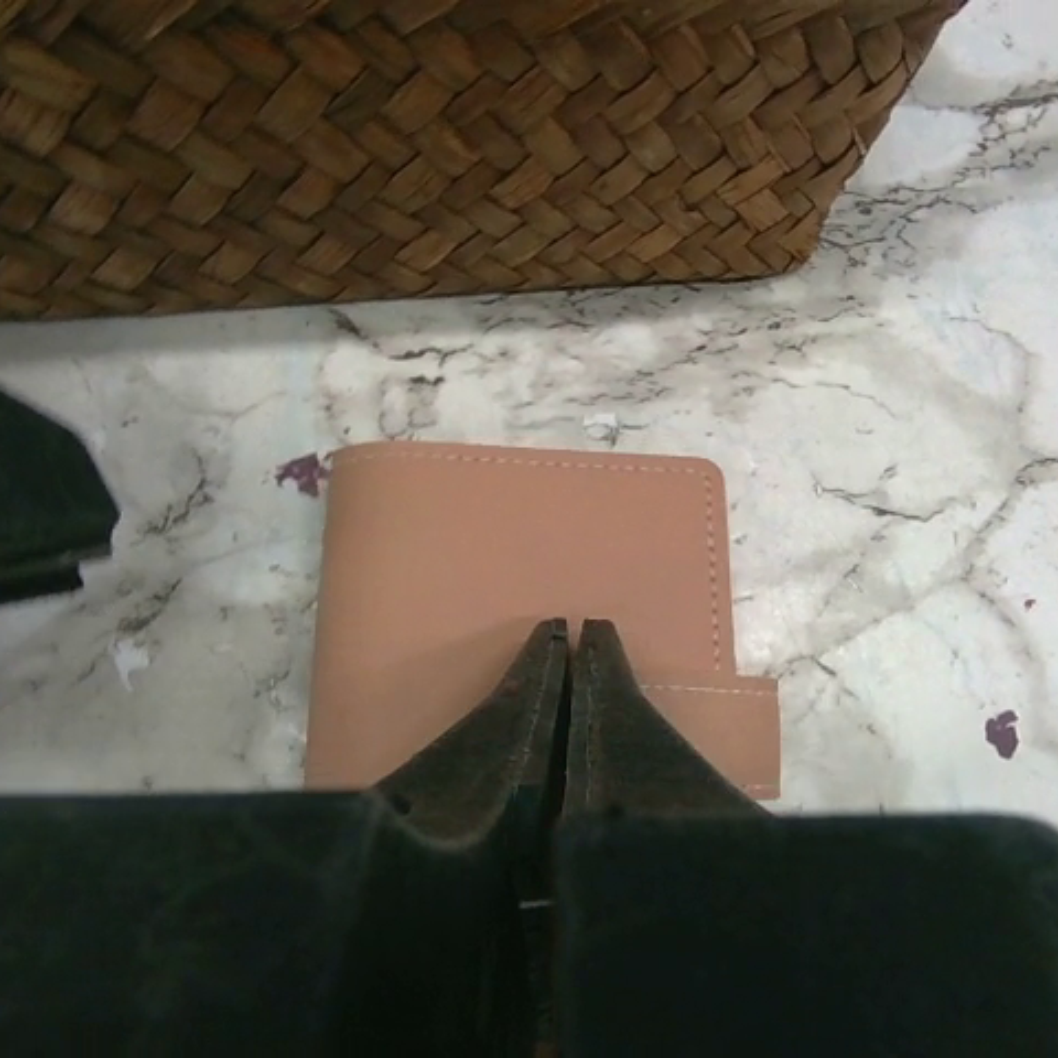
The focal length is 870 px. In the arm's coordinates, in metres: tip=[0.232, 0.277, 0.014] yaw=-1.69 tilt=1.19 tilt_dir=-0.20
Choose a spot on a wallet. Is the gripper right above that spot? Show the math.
Wallet: pixel (457, 545)
Where the gripper would land: (565, 667)
Offset right in the image ≈ -0.021 m
Offset up in the image ≈ 0.020 m
Image right, in the arm's axes = (cos(yaw), sin(yaw)) = (cos(-1.69), sin(-1.69)) = (-0.119, -0.993)
Image up, in the arm's axes = (-sin(yaw), cos(yaw)) = (0.993, -0.119)
Move = offset right · image right + offset up · image up = -0.021 · (-0.119, -0.993) + 0.020 · (0.993, -0.119) = (0.022, 0.018) m
New position = tip + move = (0.232, 0.277) + (0.022, 0.018) = (0.254, 0.295) m
Distance to move = √(0.022² + 0.018²) = 0.028 m
Lined up (within 0.02 m)? 0.028 ≥ 0.02, so no
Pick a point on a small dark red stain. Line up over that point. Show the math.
Small dark red stain: pixel (999, 728)
Where the gripper would land: (565, 667)
Offset right in the image ≈ 0.091 m
Offset up in the image ≈ -0.011 m
Image right, in the arm's axes = (cos(yaw), sin(yaw)) = (cos(-1.69), sin(-1.69)) = (-0.119, -0.993)
Image up, in the arm's axes = (-sin(yaw), cos(yaw)) = (0.993, -0.119)
Move = offset right · image right + offset up · image up = 0.091 · (-0.119, -0.993) + (-0.011) · (0.993, -0.119) = (-0.022, -0.089) m
New position = tip + move = (0.232, 0.277) + (-0.022, -0.089) = (0.210, 0.188) m
Distance to move = √((-0.022)² + (-0.089)²) = 0.092 m
Lined up already (within 0.02 m)? 0.092 ≥ 0.02, so no
